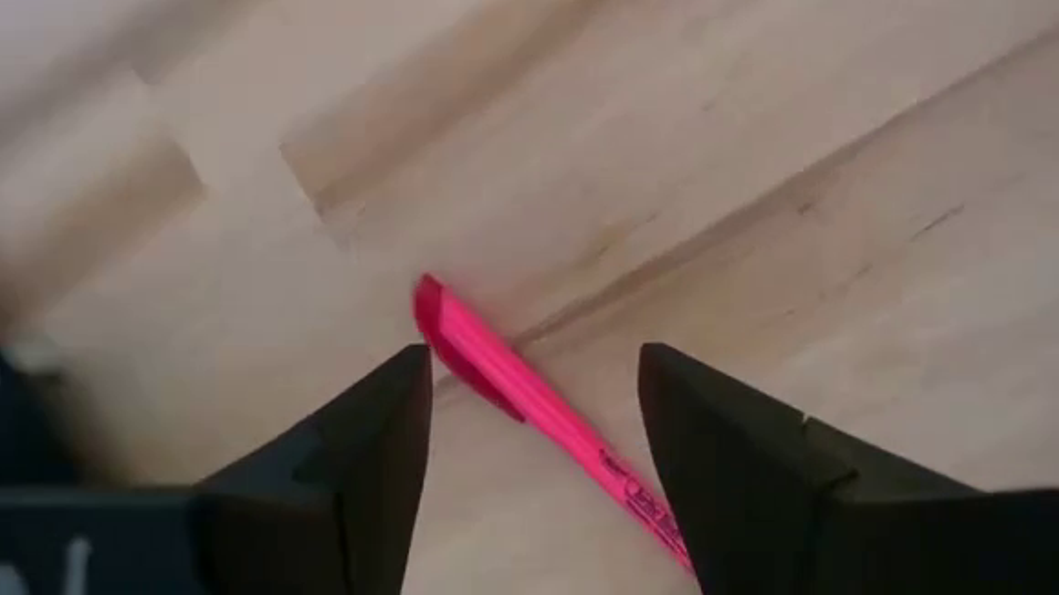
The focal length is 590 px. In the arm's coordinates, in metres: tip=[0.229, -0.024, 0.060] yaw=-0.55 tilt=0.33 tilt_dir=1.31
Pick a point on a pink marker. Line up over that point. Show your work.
Pink marker: pixel (479, 358)
Going straight down, the gripper lands at: (544, 325)
Offset right in the image: about -0.020 m
Offset up in the image: about -0.010 m
Image right, in the arm's axes = (cos(yaw), sin(yaw)) = (cos(-0.55), sin(-0.55)) = (0.853, -0.523)
Image up, in the arm's axes = (-sin(yaw), cos(yaw)) = (0.523, 0.853)
Move = offset right * image right + offset up * image up = -0.020 * (0.853, -0.523) + (-0.010) * (0.523, 0.853) = (-0.022, 0.002) m
New position = tip + move = (0.229, -0.024) + (-0.022, 0.002) = (0.207, -0.022) m
Length of the move = sqrt((-0.022)^2 + 0.002^2) = 0.022 m
Lined up to begin with (within 0.02 m)? 0.022 >= 0.02, so no
